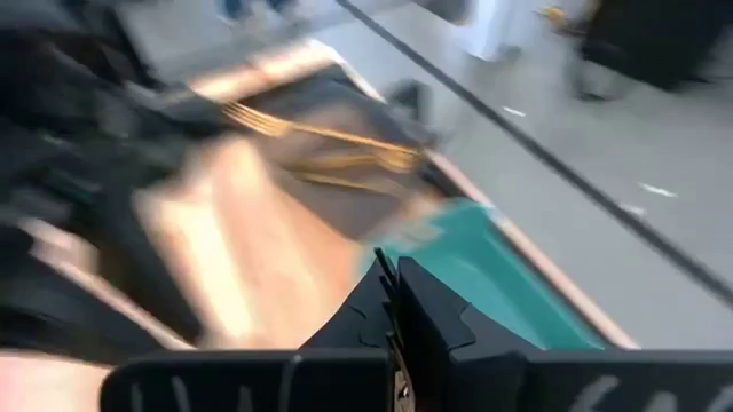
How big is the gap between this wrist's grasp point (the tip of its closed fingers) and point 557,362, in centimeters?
7.4

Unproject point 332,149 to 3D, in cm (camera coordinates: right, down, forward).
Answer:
(-4.2, -8.0, 50.7)

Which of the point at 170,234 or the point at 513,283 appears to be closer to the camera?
the point at 513,283

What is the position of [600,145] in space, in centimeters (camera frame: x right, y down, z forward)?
(109.6, -28.5, 169.7)

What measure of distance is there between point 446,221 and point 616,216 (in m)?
1.424

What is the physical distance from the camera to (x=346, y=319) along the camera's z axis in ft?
0.226

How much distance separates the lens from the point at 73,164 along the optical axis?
0.137 meters

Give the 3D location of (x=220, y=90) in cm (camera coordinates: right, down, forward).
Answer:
(-23.8, -19.5, 61.7)

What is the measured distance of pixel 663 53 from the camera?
1.818 meters

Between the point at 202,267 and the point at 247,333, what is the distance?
0.101 meters

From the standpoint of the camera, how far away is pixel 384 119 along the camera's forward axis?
524 millimetres

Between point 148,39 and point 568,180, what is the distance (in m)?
2.843

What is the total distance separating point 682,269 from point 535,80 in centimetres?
119.3

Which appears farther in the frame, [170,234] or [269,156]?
[269,156]

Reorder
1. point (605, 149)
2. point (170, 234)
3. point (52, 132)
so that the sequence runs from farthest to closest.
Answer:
point (605, 149), point (170, 234), point (52, 132)

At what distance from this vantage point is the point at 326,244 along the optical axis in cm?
42.5

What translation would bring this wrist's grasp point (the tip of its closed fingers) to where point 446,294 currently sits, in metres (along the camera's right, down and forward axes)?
(0.008, 0.000, -0.028)

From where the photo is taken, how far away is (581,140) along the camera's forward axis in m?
1.725

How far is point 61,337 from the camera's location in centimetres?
12.1

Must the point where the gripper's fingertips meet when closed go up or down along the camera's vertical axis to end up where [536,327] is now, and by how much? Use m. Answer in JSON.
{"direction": "down", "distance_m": 0.092}

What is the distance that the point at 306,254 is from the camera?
0.418 m

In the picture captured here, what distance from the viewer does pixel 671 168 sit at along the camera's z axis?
1589 mm

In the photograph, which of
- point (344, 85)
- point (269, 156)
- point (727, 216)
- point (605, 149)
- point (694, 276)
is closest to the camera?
point (269, 156)

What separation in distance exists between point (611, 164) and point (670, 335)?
2.518ft

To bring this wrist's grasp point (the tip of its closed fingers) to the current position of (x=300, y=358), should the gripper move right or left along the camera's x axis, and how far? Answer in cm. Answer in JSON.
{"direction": "left", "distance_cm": 1.7}

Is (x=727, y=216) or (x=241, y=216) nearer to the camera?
(x=241, y=216)

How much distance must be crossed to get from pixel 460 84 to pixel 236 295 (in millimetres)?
1956
